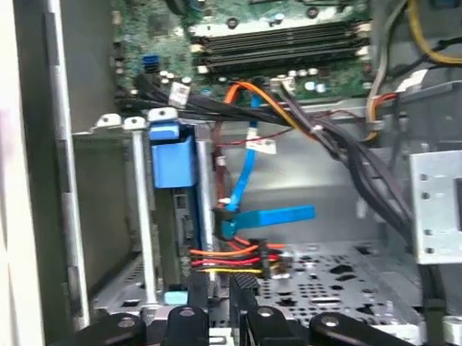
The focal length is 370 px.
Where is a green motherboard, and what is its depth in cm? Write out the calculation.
Pixel: (219, 5)
Edges: (113, 12), (369, 12)
Apparent span = 369 - 113 = 256 px
Actual span: about 24.6 cm
Distance = focal length * actual span / apparent span = 370 * 24.6 / 256 = 35.6 cm
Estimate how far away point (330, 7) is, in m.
0.336
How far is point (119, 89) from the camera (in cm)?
36.1
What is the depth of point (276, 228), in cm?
36.5
